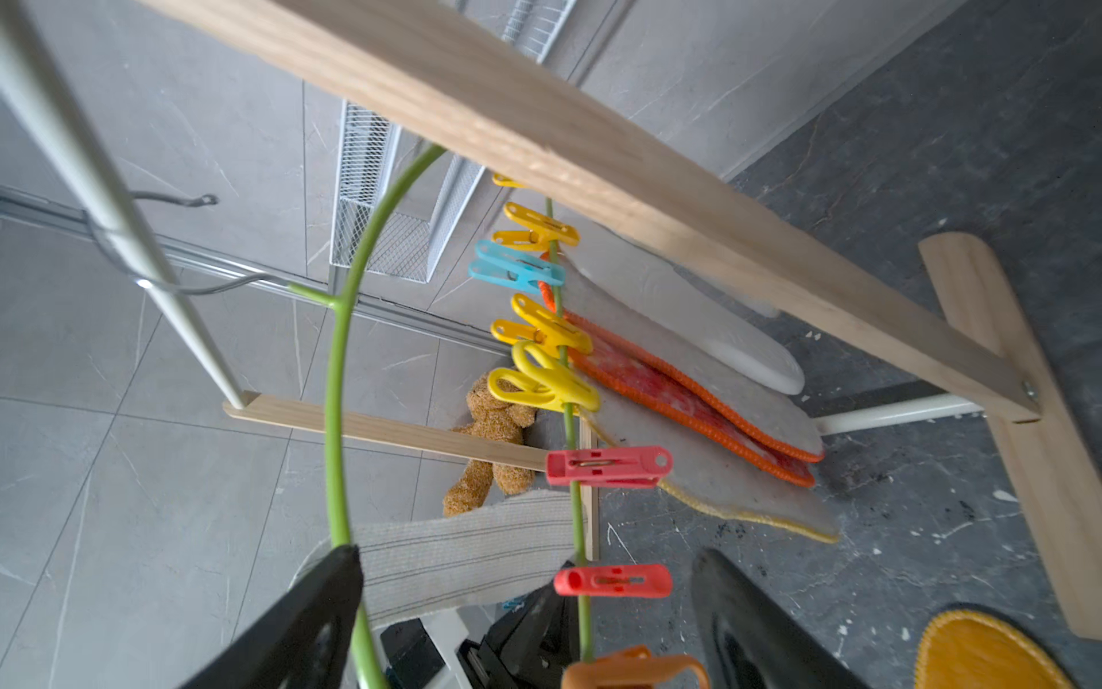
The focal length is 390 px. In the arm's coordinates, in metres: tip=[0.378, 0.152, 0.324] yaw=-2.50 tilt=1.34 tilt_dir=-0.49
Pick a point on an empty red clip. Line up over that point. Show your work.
Empty red clip: pixel (613, 581)
Where the gripper would land: (1017, 611)
Gap right in the picture: about -0.052 m
Gap up in the picture: about 0.004 m
Picture right, in the arm's axes = (cos(yaw), sin(yaw)) = (cos(-2.50), sin(-2.50)) = (-0.801, -0.598)
Picture up, in the arm's axes = (-sin(yaw), cos(yaw)) = (0.598, -0.801)
Move = gap right * picture right + gap up * picture up = -0.052 * (-0.801, -0.598) + 0.004 * (0.598, -0.801) = (0.044, 0.028) m
Target = tip + move = (0.378, 0.152) + (0.044, 0.028) = (0.422, 0.180) m
Distance to move = sqrt(0.044^2 + 0.028^2) = 0.052 m
Lined up before moving (within 0.02 m)? 0.052 >= 0.02, so no
